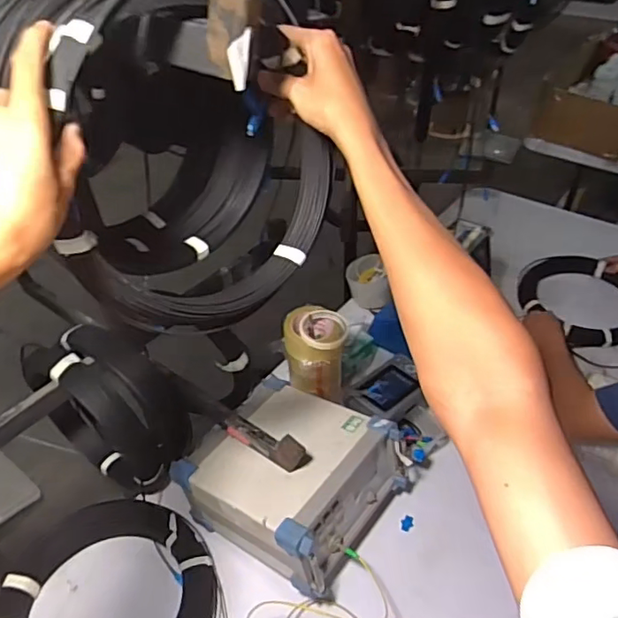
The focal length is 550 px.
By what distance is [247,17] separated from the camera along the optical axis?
432mm

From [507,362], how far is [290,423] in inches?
24.96

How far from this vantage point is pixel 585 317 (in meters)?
1.281

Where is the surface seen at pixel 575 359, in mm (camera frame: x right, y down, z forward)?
(582, 115, 1181)

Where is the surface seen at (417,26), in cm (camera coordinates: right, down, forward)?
(23.3, -59.6, 121.5)

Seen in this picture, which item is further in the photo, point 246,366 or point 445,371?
point 246,366

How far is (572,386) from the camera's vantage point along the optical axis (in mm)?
1130

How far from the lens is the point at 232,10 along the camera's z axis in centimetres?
43.5

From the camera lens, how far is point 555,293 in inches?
54.09

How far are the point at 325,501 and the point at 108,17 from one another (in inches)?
25.68

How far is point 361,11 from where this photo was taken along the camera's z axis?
1.320 meters

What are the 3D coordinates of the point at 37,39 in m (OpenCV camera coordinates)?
(-0.189, -0.185, 0.400)

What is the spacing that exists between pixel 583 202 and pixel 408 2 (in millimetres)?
1715

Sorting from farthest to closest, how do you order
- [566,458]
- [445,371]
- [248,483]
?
[248,483] → [445,371] → [566,458]

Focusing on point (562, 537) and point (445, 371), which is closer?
point (562, 537)

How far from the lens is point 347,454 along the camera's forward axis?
0.842 meters

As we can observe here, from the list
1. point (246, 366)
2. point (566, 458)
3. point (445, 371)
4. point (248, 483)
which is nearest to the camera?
point (566, 458)

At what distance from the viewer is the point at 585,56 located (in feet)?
7.606

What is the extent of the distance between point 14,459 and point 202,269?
4.184 feet

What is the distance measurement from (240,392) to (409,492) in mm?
380

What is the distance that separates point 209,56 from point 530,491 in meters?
0.408

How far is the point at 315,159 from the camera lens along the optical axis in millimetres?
575
